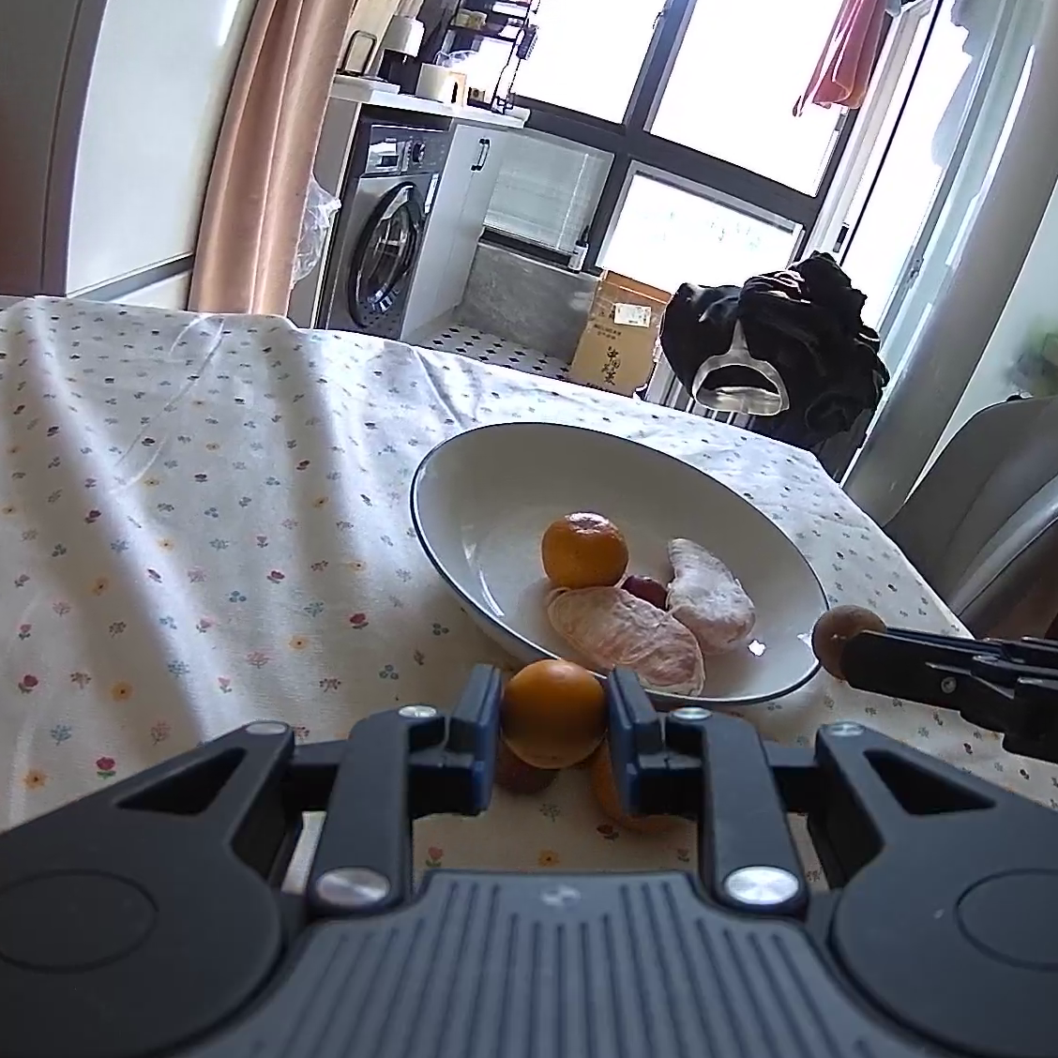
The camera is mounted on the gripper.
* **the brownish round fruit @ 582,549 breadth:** 3.7cm
